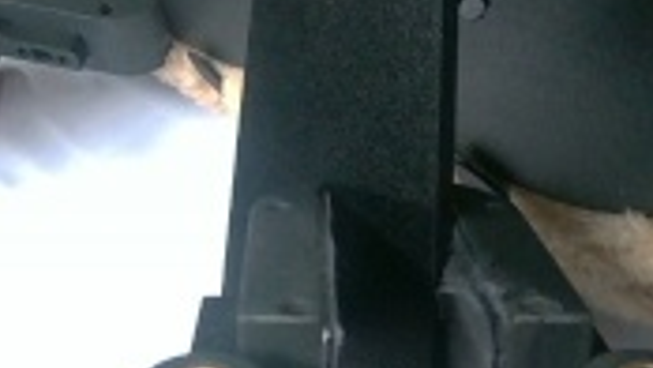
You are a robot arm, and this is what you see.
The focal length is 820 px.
What's the range from the camera to the black strap near (354, 129) (centimeters)?
Maybe 9.5 cm.
Depth reading at the point at (343, 223) (centimeters)?
The point at (343, 223) sits about 9.6 cm away.
How far would I have to move to get from the black strap near (354, 129) to the point at (50, 95) in a straight line (centimeters)?
My estimate is 20.0 cm.
Is it the point at (470, 238) or the point at (50, 95) that's farther from the camera?
The point at (50, 95) sits farther back.
